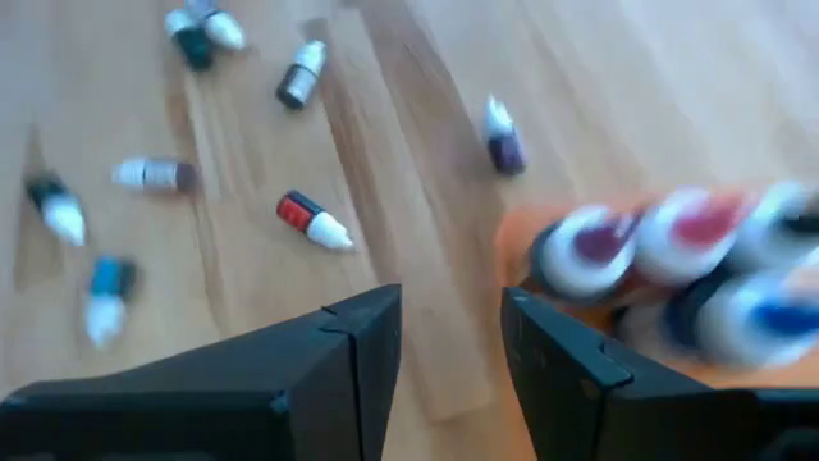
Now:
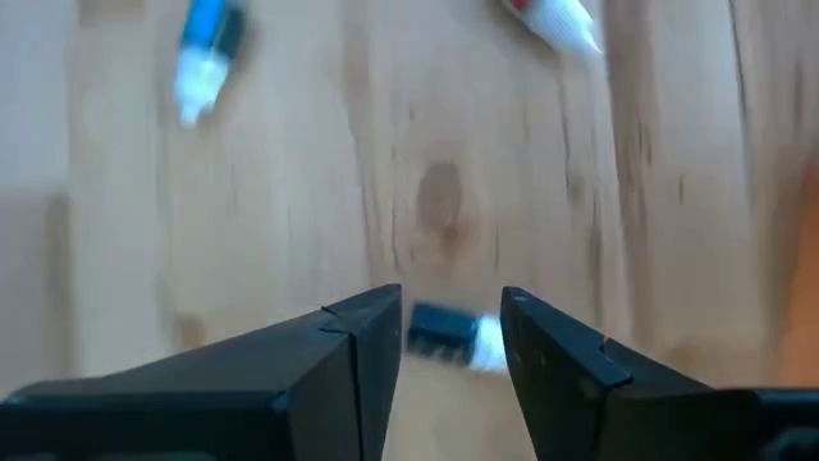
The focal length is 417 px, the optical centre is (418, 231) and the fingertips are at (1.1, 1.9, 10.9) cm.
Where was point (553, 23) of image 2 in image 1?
[321, 234]
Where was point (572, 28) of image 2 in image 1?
[333, 236]
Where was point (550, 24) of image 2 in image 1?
[320, 235]
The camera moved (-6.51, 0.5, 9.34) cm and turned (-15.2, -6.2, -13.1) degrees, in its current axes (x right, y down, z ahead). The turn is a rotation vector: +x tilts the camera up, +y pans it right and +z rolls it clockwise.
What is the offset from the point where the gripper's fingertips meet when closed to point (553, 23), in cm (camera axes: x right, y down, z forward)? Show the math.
In image 1: (321, 234)
Lens distortion: small
Without the rotation = (321, 234) rotated by (15.2, 6.2, 13.1) degrees = (379, 105)
Parallax in x = 379 - 553 = -174 px
Pixels from centre = 379 - 418 = -39 px
Depth = (focal length * move right - pixels from centre * move ahead) / parallax = (417 * (-6.51) - (-39) * 9.34) / (-174) = (-2714.67 - (-364.26)) / (-174) = -2350.41 / (-174) = 13.5 cm
Right of the camera = (x - centre x) * depth / focal length = (553 - 418) * 13.5 / 417 = 4.4 cm
Down from the camera = (y - centre y) * depth / focal length = (23 - 231) * 13.5 / 417 = -6.7 cm
Offset = (right, down, depth) - fingertips = (4.4, -6.7, 13.5) - (1.1, 1.9, 10.9) = (3.3, -8.6, 2.6) cm
Between the fingers? no
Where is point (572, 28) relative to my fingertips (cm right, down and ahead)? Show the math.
In image 1: (333, 236)
Lens distortion: small
Without the rotation = (333, 236) rotated by (15.2, 6.2, 13.1) degrees = (391, 110)
Parallax in x = 391 - 572 = -181 px
Pixels from centre = 391 - 418 = -27 px
Depth = (focal length * move right - pixels from centre * move ahead) / parallax = (417 * (-6.51) - (-27) * 9.34) / (-181) = (-2714.67 - (-252.18)) / (-181) = -2462.49 / (-181) = 13.6 cm
Right of the camera = (x - centre x) * depth / focal length = (572 - 418) * 13.6 / 417 = 5.0 cm
Down from the camera = (y - centre y) * depth / focal length = (28 - 231) * 13.6 / 417 = -6.6 cm
Offset = (right, down, depth) - fingertips = (5.0, -6.6, 13.6) - (1.1, 1.9, 10.9) = (3.9, -8.5, 2.7) cm
Between the fingers? no
